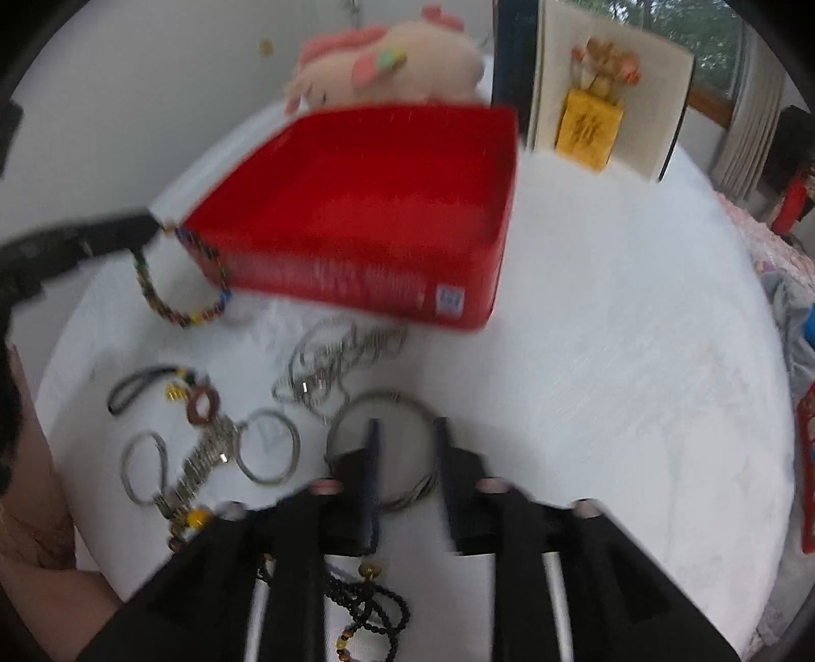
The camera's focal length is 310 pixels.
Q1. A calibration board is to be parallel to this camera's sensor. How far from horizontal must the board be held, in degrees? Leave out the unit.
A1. 32

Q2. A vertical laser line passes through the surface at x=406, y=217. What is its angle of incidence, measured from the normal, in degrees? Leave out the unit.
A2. 0

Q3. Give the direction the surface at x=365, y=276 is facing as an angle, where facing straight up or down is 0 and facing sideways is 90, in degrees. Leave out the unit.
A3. 89

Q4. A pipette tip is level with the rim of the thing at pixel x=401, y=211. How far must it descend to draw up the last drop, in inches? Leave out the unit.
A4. 2.5

